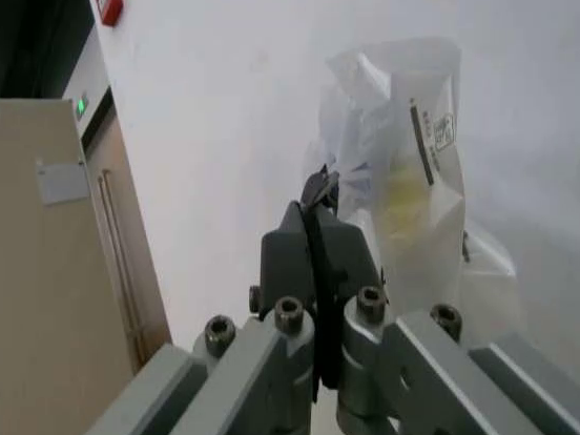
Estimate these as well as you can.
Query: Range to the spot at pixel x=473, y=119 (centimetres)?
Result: approximately 50.6 cm
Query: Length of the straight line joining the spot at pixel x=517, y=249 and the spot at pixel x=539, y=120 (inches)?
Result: approximately 5.2 in
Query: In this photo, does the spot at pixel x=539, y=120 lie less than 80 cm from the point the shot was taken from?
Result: yes
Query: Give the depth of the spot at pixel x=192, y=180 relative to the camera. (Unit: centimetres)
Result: approximately 88.4 cm
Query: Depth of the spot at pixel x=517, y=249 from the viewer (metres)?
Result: approximately 0.485 m
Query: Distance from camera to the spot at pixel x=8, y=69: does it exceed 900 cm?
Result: no
